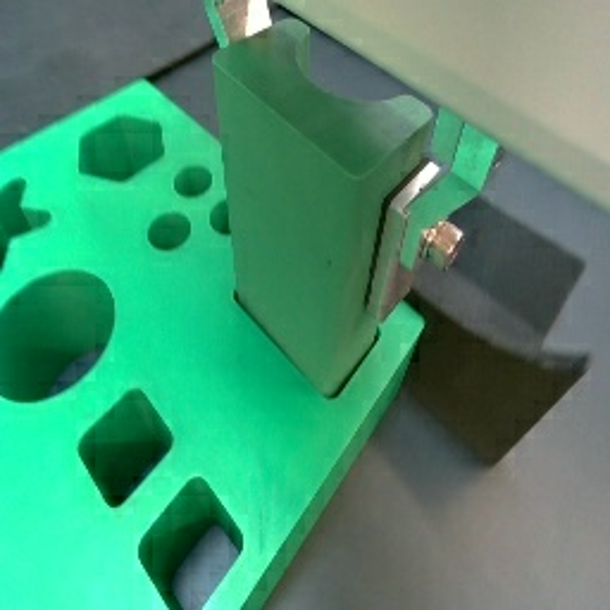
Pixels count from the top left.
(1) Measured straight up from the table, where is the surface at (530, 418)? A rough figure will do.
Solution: About 0.04m
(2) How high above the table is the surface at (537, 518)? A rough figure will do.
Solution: About 0.00m
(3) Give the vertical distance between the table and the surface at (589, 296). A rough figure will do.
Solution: About 0.00m
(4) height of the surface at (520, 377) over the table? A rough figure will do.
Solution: About 0.05m
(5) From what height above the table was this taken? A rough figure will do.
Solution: About 0.18m
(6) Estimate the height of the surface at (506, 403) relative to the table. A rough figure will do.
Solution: About 0.04m
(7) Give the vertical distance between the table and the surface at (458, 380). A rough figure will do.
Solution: About 0.03m
